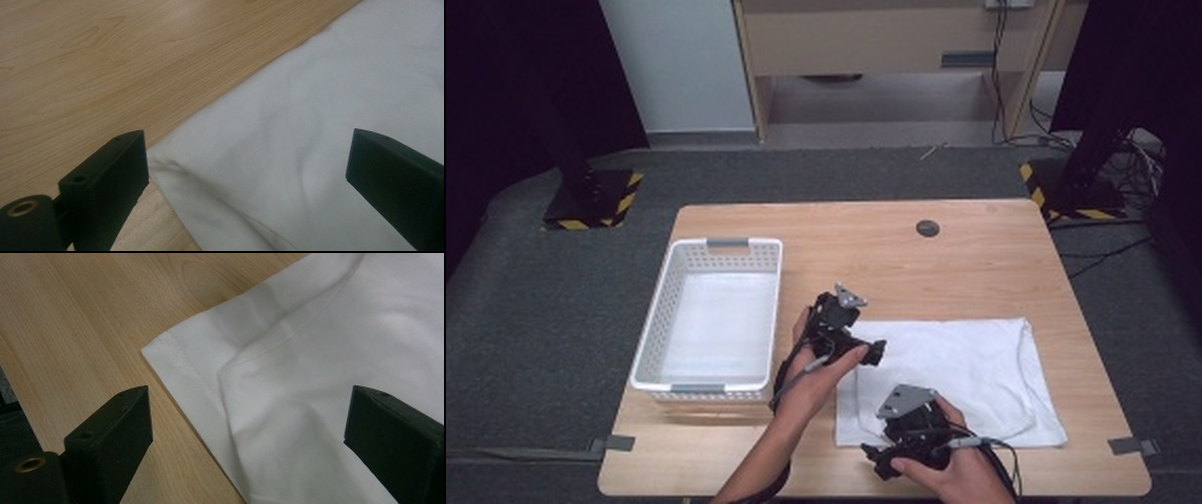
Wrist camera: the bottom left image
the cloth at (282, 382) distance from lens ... 0.142 m.
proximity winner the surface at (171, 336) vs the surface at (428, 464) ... The surface at (428, 464).
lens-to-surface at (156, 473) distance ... 0.123 m.
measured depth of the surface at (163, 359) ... 0.146 m.
